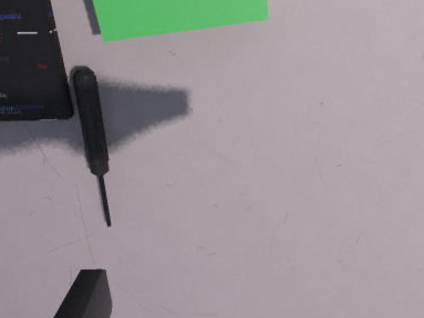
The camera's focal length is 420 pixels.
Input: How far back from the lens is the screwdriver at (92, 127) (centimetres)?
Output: ~26 centimetres
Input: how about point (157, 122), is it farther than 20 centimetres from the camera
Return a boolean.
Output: true
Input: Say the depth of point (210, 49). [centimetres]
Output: ~25 centimetres
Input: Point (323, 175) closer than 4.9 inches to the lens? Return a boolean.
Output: false
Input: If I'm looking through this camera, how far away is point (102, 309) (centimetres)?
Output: ~10 centimetres
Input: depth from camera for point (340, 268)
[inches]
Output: ~13 inches
